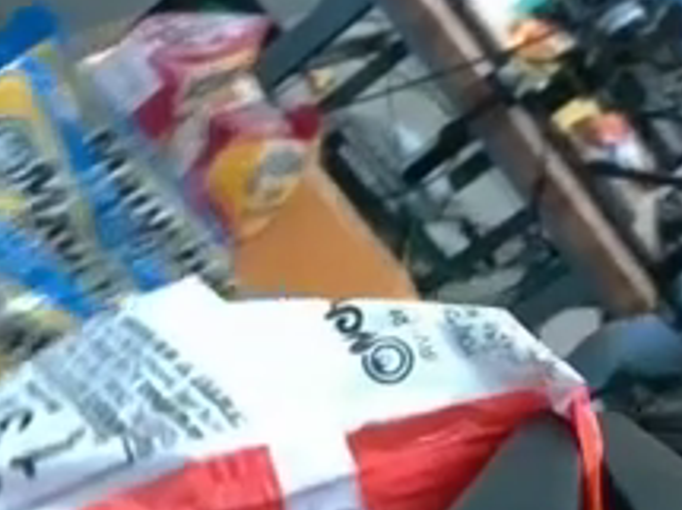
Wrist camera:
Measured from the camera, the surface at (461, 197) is 3188 millimeters away.
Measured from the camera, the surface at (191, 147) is 451 millimeters away.
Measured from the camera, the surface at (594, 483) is 86 millimeters away.
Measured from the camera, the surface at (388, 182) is 2792 millimeters away.
